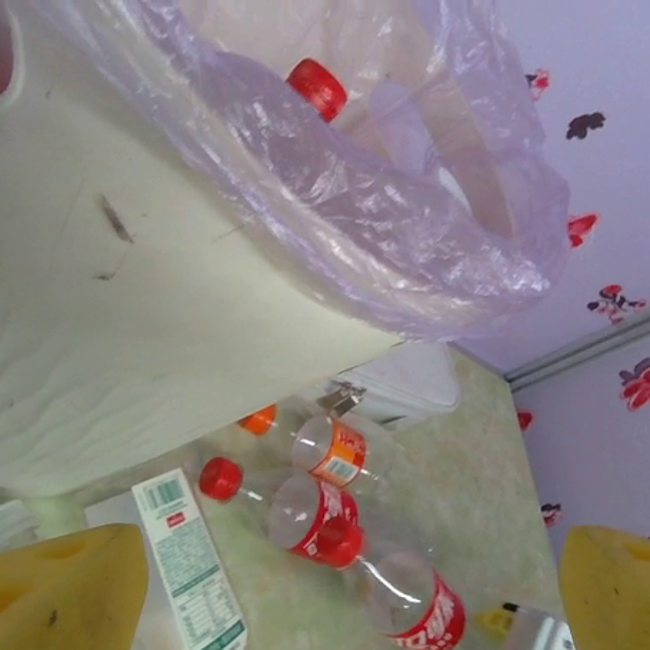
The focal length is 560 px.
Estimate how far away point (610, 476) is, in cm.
88.7
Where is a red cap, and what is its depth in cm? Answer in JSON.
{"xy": [223, 475], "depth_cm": 40.3}
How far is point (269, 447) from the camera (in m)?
0.507
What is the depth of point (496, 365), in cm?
102.0
